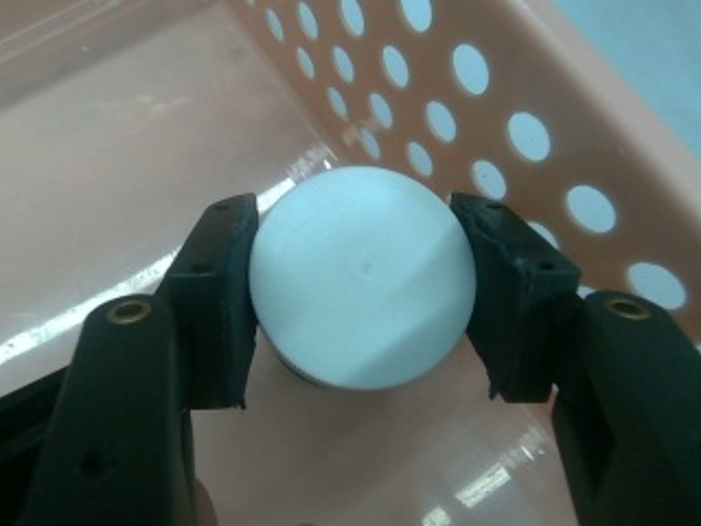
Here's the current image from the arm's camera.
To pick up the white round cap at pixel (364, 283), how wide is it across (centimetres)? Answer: 4.0 centimetres
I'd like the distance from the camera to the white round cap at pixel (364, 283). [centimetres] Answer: 8.4 centimetres
